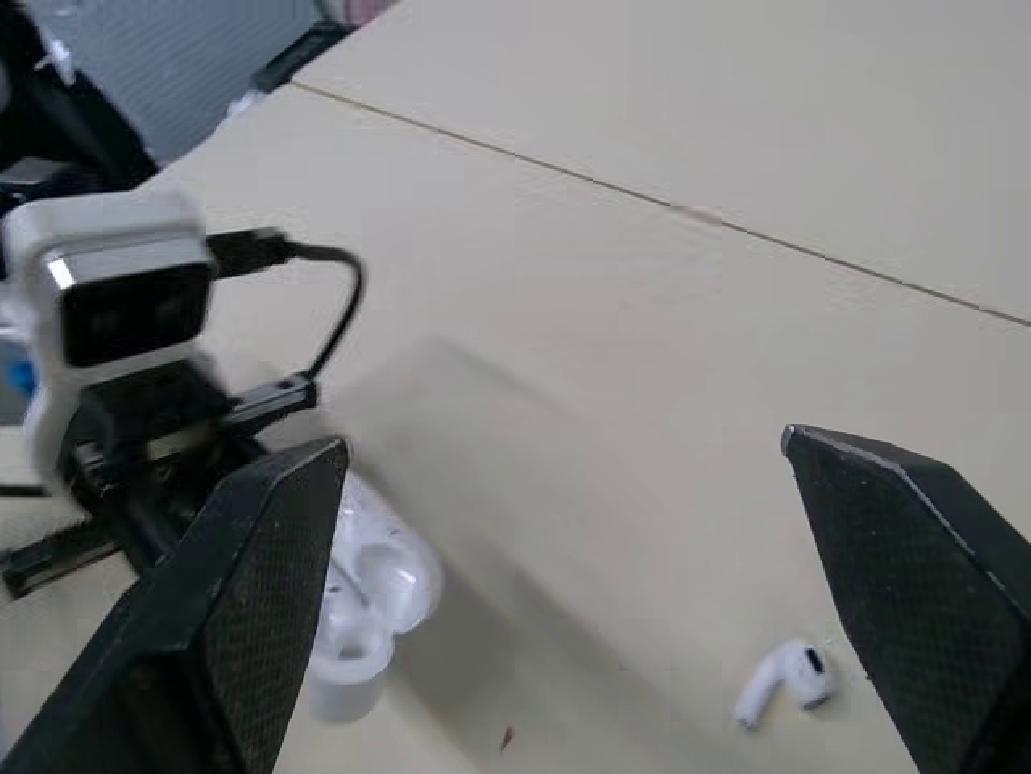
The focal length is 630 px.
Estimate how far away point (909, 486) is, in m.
0.07
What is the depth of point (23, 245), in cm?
15.5
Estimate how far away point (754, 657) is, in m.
0.19
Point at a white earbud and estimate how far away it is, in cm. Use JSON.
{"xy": [796, 665], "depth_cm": 18.3}
